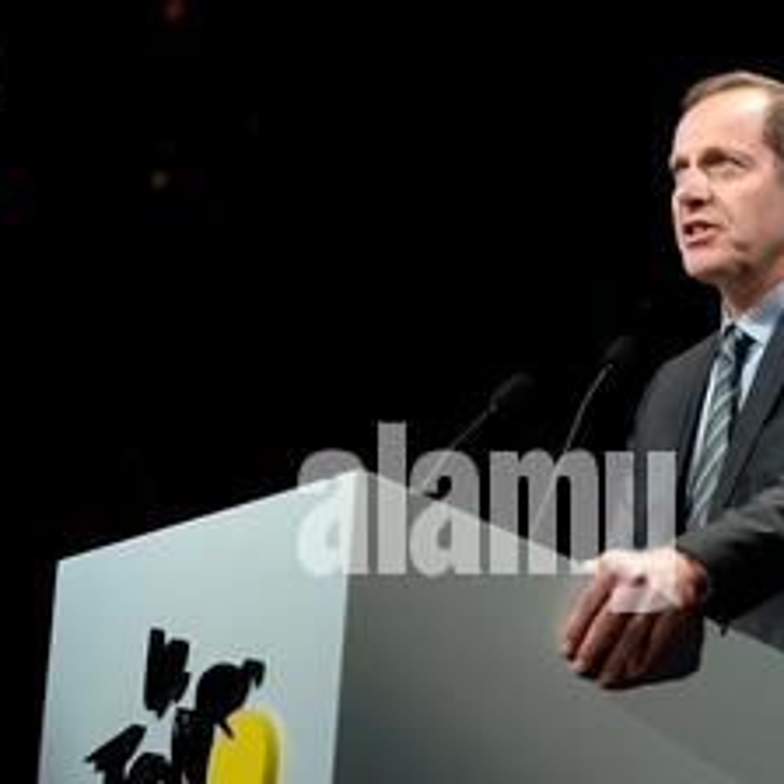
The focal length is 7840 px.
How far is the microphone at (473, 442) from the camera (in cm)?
606.6
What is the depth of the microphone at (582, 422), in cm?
613.8
